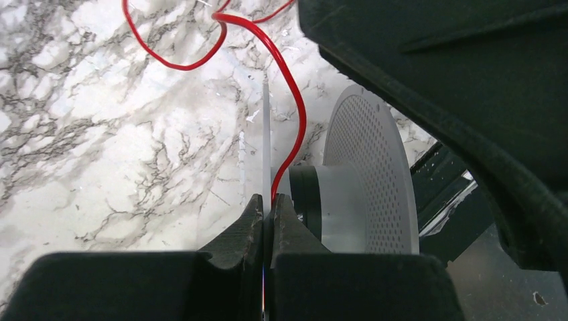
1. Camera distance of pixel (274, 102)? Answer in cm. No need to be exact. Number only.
33
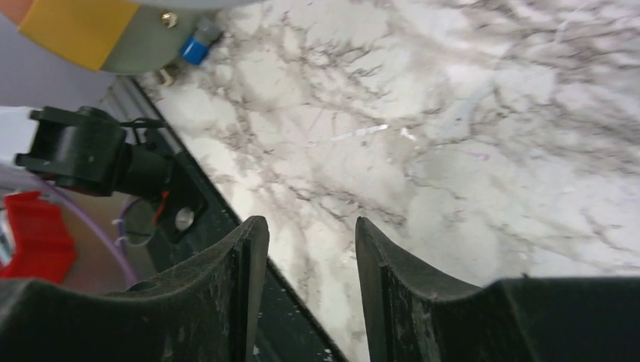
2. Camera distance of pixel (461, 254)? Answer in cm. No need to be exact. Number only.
24
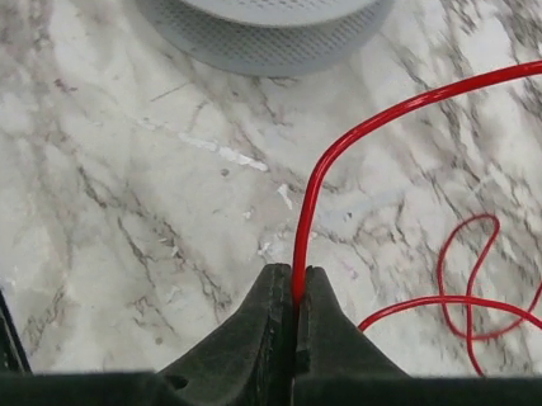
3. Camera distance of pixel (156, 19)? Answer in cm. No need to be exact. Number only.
37
